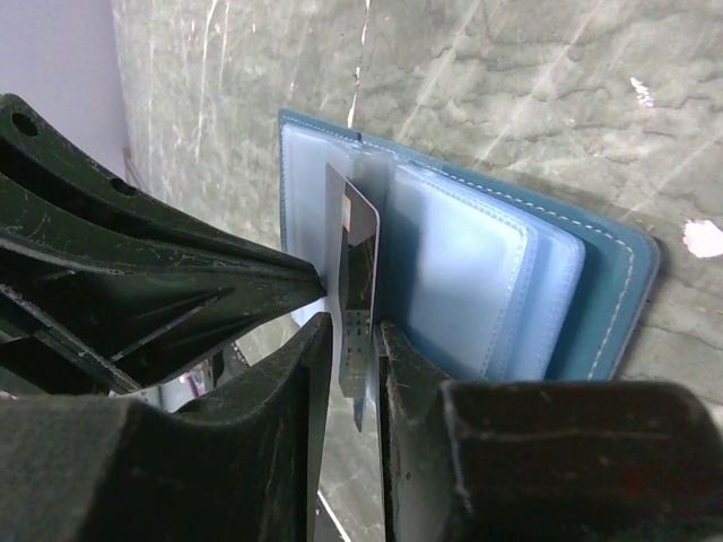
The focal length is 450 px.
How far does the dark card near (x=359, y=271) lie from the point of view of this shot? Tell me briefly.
The dark card near (x=359, y=271) sits 13.7 centimeters from the camera.
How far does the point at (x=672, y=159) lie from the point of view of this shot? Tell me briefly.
The point at (x=672, y=159) sits 8.2 centimeters from the camera.
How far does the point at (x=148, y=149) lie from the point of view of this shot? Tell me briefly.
The point at (x=148, y=149) sits 48.8 centimeters from the camera.
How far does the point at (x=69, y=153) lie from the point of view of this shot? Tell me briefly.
The point at (x=69, y=153) sits 14.5 centimeters from the camera.
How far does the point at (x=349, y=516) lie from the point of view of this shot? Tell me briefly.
The point at (x=349, y=516) sits 23.5 centimeters from the camera.
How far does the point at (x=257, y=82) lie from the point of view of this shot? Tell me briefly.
The point at (x=257, y=82) sits 22.3 centimeters from the camera.
